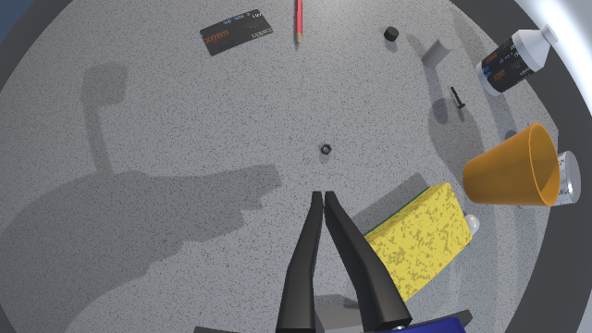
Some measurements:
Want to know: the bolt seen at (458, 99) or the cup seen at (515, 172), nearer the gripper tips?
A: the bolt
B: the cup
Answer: B: the cup
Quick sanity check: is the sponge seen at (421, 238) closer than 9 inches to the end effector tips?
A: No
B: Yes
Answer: B: Yes
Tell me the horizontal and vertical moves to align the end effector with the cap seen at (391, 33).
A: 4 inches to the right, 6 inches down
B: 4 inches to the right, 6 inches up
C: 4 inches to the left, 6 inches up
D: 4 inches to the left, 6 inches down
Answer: B: 4 inches to the right, 6 inches up
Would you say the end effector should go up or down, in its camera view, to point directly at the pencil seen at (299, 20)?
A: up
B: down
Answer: A: up
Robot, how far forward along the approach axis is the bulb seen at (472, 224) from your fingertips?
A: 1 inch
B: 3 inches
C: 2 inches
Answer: A: 1 inch
